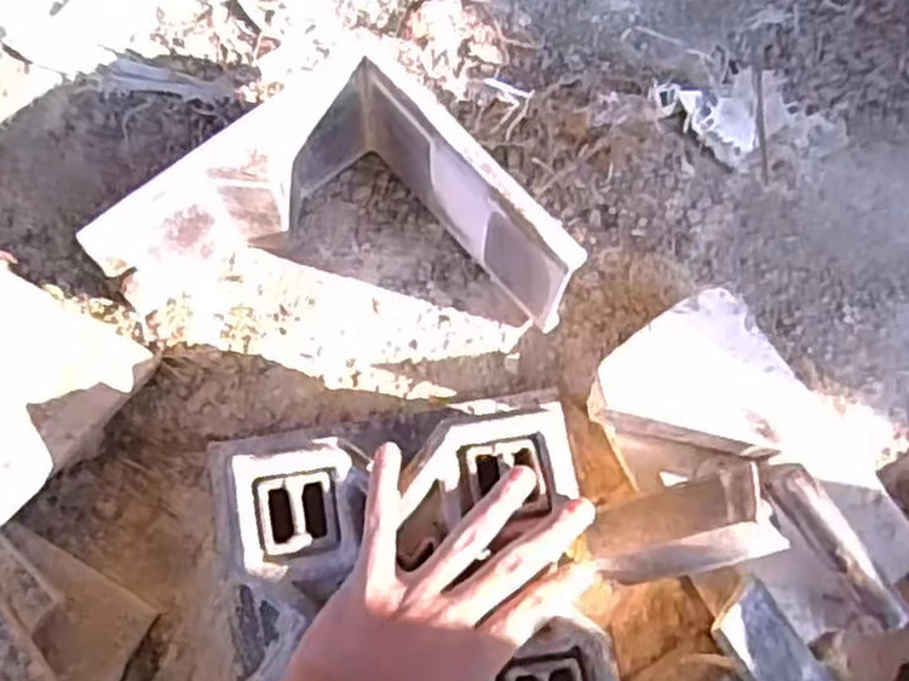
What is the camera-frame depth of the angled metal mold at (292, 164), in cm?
60.8
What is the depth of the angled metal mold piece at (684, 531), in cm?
55.1
